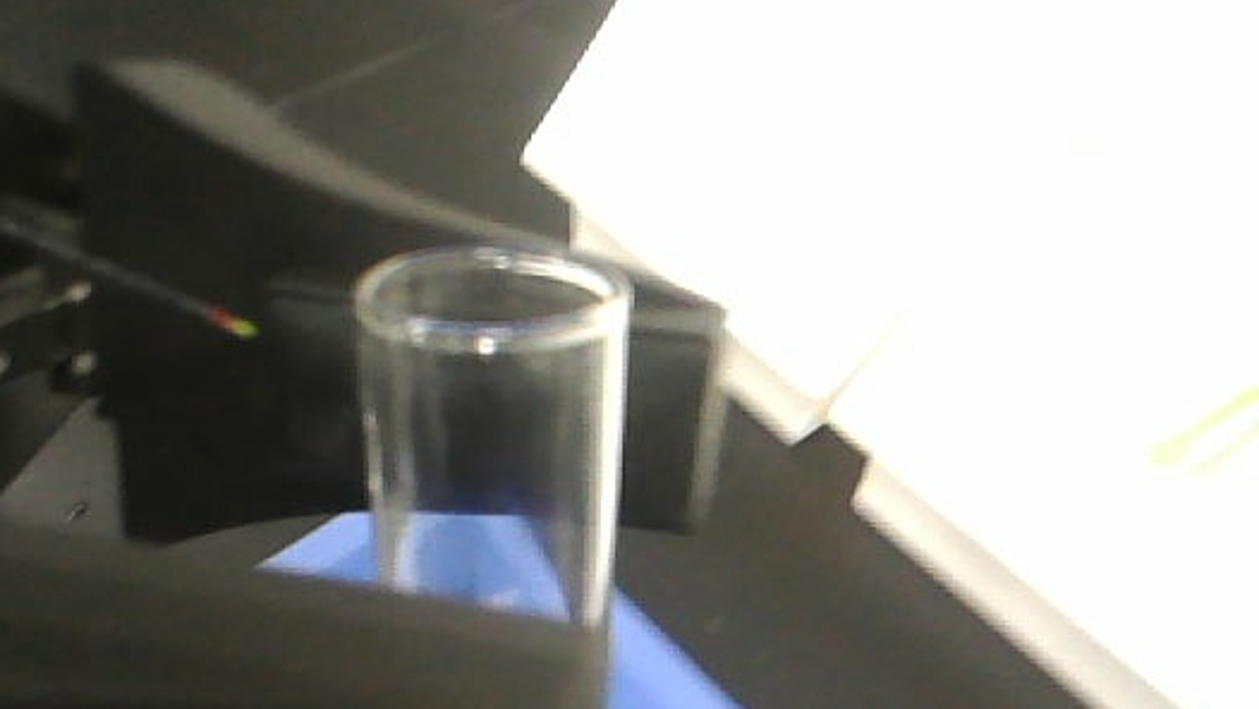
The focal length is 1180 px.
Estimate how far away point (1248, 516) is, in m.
0.357
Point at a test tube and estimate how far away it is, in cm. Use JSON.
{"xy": [489, 346], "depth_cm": 10.4}
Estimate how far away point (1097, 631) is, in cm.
35.2
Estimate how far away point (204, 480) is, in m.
0.159
